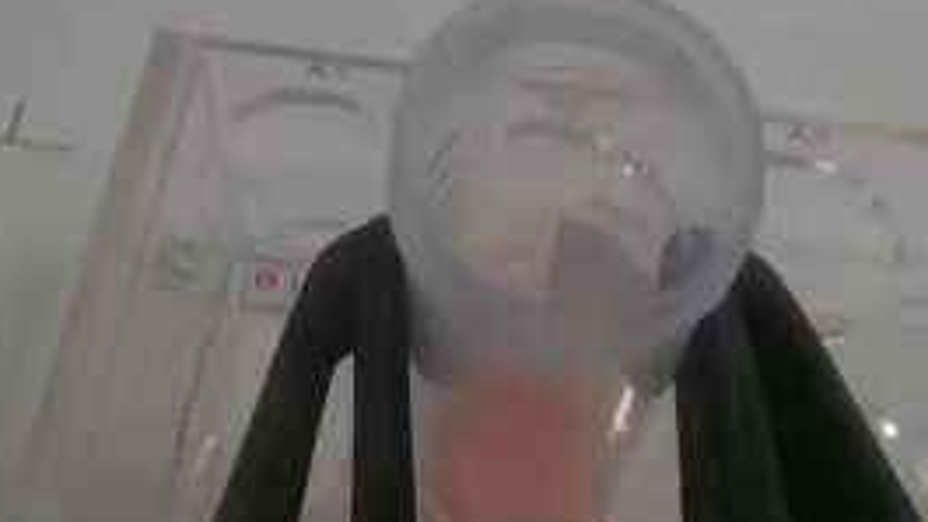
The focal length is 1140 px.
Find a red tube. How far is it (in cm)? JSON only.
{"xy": [565, 250], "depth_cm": 12.2}
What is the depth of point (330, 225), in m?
0.25
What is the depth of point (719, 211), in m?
0.10
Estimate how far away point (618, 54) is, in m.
0.11
